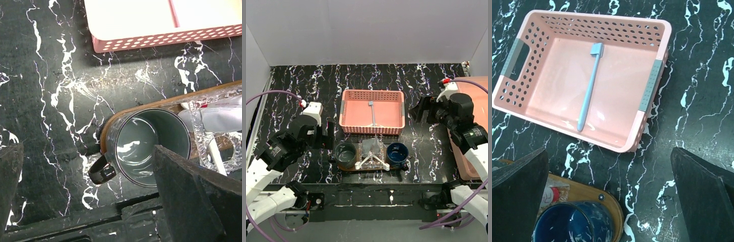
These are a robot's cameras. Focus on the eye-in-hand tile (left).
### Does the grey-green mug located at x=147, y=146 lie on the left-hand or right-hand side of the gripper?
right

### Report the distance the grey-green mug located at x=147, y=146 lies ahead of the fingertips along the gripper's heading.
0.097 m

